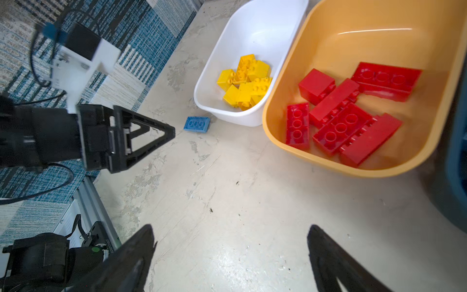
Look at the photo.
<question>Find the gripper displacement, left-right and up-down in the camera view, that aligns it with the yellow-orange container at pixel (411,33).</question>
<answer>Right by 25.1 centimeters, up by 11.5 centimeters.</answer>
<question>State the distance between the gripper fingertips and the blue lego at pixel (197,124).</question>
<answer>29.9 centimeters.</answer>
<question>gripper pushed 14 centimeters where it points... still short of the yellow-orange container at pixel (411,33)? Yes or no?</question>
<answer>Yes.</answer>
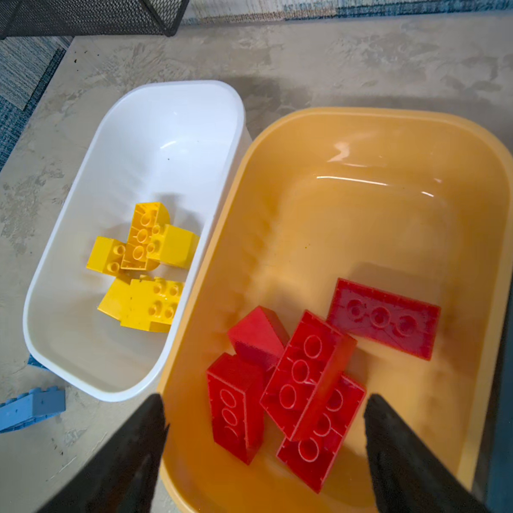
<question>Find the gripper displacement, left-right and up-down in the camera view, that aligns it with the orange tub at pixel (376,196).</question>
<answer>Right by 8.8 centimeters, up by 2.3 centimeters.</answer>
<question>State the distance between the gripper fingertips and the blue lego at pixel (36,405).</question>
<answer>28.3 centimeters.</answer>
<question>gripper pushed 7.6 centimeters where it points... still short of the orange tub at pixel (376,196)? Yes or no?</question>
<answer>Yes.</answer>
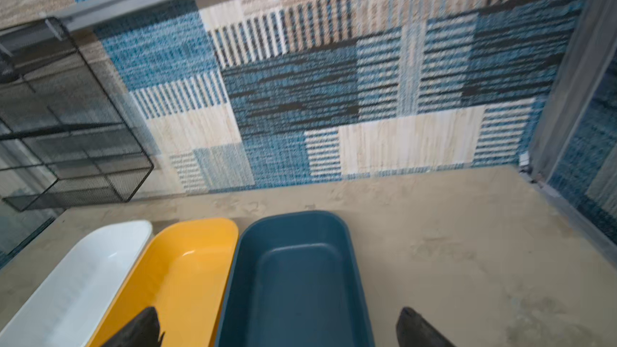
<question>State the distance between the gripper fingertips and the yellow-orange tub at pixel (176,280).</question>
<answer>38.1 centimeters.</answer>
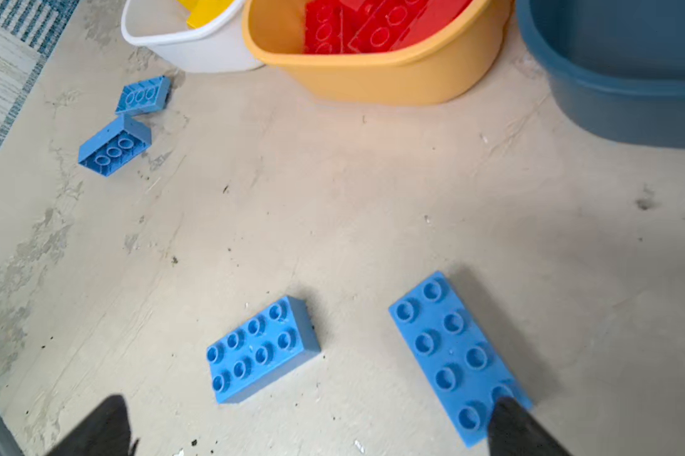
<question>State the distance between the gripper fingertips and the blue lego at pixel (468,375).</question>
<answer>11.6 centimeters.</answer>
